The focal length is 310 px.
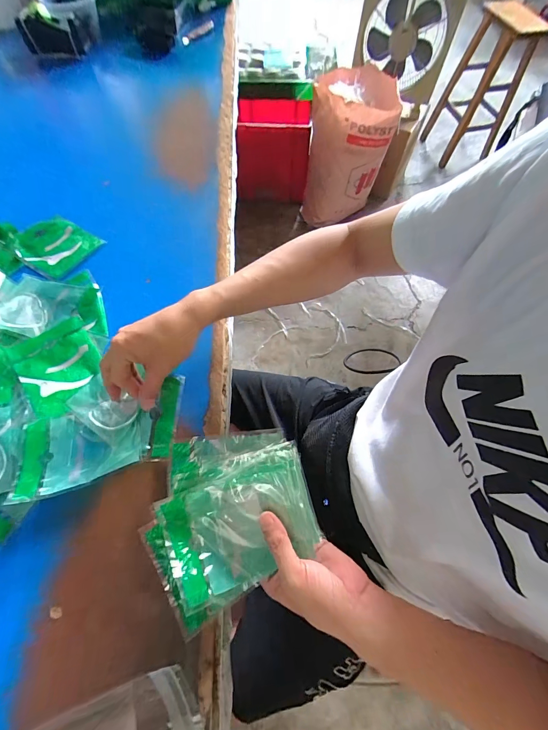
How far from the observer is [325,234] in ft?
1.311

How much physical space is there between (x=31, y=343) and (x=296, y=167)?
1.425 meters

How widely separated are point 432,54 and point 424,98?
0.430 ft

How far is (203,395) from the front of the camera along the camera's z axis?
0.412 metres

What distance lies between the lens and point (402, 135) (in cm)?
137.3

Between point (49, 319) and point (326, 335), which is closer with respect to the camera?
point (49, 319)

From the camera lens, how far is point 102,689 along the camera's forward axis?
27.5 cm

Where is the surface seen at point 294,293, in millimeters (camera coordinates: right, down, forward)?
(27, -94, 412)

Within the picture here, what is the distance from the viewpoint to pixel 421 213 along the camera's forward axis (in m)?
0.312

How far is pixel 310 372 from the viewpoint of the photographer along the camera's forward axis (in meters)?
1.243

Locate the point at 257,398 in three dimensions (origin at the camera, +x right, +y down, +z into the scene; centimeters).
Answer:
(-3.6, 7.4, 69.8)

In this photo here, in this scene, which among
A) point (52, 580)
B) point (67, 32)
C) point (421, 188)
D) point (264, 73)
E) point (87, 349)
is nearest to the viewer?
point (52, 580)

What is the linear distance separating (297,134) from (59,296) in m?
1.306

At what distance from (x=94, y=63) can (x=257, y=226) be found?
0.828m

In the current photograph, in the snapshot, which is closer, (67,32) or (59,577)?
(59,577)

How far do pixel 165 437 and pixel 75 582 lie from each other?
170mm

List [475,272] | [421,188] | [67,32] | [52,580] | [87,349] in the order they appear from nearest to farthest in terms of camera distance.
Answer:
[475,272] → [52,580] → [87,349] → [67,32] → [421,188]

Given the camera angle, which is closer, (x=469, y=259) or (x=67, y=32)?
(x=469, y=259)

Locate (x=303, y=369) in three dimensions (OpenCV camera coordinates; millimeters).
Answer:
(115, 16, 1243)

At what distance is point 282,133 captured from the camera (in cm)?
132.5

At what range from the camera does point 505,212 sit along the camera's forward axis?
0.250 metres

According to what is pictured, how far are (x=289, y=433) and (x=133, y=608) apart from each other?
1.099 feet

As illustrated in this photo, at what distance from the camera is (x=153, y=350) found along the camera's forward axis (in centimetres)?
34.8
